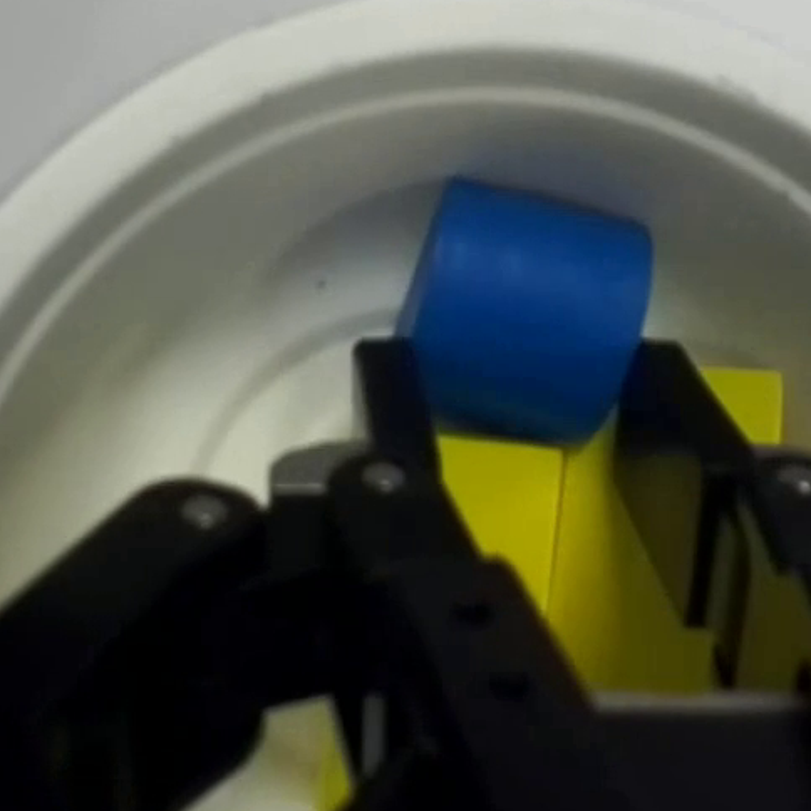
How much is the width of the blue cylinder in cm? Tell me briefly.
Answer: Approximately 3.1 centimetres.
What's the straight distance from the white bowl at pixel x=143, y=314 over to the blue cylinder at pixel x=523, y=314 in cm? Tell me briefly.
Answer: My estimate is 5.1 centimetres.
